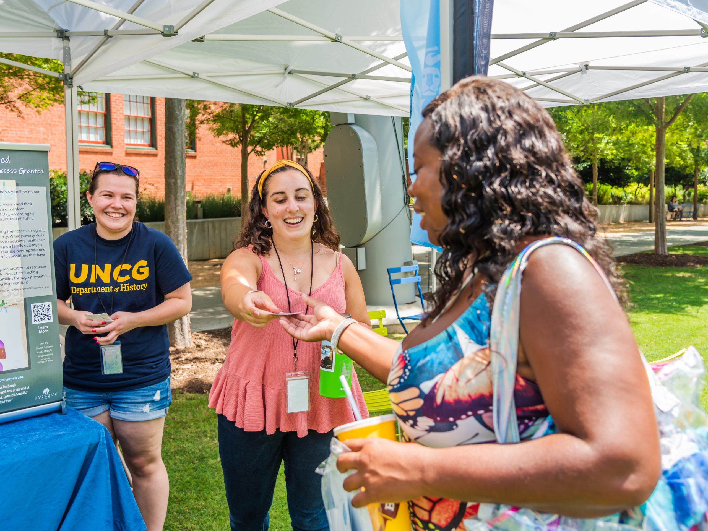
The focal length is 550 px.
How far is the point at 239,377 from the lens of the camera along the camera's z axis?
2.37 m

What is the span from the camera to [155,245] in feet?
9.27

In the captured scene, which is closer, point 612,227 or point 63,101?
point 63,101

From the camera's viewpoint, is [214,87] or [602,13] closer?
[602,13]

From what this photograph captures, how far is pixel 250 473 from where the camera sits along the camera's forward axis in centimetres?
236

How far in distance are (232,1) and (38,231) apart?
1647mm

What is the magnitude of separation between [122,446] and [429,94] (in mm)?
2198

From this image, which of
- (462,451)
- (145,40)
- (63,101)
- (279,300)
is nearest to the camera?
(462,451)

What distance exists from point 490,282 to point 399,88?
569 cm

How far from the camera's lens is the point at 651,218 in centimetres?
2820

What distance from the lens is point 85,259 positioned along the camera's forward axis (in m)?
2.70

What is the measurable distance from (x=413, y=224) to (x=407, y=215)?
20.5 feet

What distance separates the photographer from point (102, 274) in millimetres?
2711

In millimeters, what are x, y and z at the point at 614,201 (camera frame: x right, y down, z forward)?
(13584, -3329, 28938)

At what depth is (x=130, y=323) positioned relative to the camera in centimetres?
260

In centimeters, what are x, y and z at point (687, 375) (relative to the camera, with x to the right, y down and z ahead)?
(69, 23, 115)

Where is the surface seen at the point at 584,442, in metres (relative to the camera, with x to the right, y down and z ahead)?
(0.36, 0.27, 0.85)

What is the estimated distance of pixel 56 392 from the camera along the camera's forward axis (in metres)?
2.12

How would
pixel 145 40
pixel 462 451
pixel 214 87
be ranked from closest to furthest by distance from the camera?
pixel 462 451
pixel 145 40
pixel 214 87

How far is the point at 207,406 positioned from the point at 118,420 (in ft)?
8.30

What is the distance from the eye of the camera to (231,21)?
2.98 meters

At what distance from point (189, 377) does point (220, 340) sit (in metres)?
1.18

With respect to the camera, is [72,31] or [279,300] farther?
[72,31]
